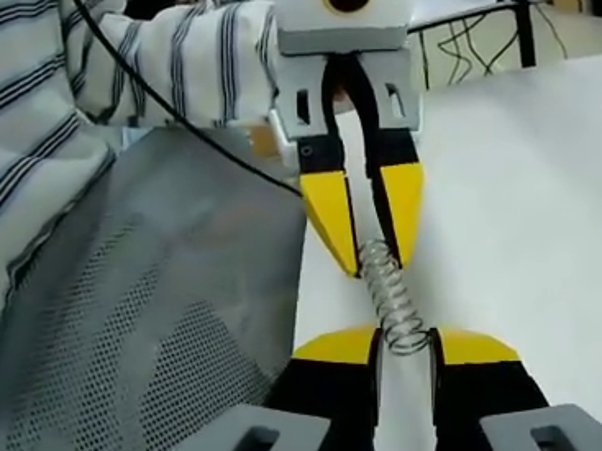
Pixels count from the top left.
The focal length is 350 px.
The spot at pixel 486,89 sits deeper in the scene than the spot at pixel 517,443, by 414 millimeters.
The range from the camera to the spot at pixel 230,30 is 260 millimeters.
The camera is separated from the spot at pixel 342,317 by 262 millimeters.
The spot at pixel 428,166 is at a depth of 364 millimeters.
